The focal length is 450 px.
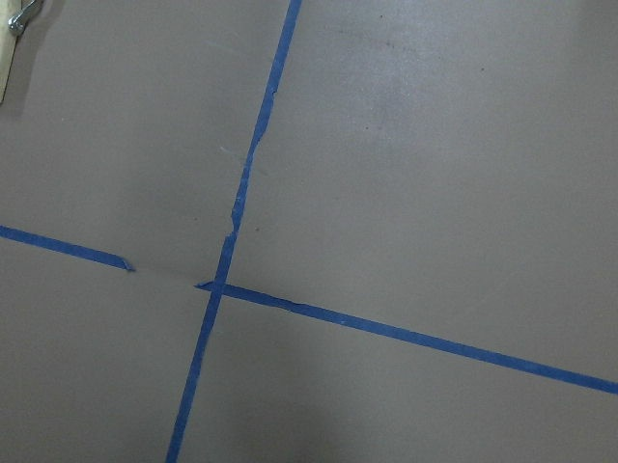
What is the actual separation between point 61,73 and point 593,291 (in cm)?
50.3

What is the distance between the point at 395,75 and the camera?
1.287 ft

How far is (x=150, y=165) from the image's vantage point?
1.275ft

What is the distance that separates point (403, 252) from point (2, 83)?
375 mm

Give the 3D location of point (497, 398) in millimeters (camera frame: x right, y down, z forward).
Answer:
(163, 147, 387)

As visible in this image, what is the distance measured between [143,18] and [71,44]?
0.218 ft

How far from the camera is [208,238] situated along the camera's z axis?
1.272 feet

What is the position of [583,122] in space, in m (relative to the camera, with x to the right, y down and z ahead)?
(0.241, -0.095, 0.393)

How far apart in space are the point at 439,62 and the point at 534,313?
23.5cm

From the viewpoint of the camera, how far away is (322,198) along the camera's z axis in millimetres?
390

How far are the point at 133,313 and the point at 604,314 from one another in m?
0.411

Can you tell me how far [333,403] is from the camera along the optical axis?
1.267ft

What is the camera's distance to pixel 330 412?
38.6cm

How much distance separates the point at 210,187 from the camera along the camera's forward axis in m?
0.389

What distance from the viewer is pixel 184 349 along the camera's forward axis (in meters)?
0.386

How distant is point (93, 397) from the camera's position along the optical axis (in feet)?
1.260

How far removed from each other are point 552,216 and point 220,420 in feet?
1.113

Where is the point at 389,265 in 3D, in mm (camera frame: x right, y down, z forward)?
(69, 31, 389)
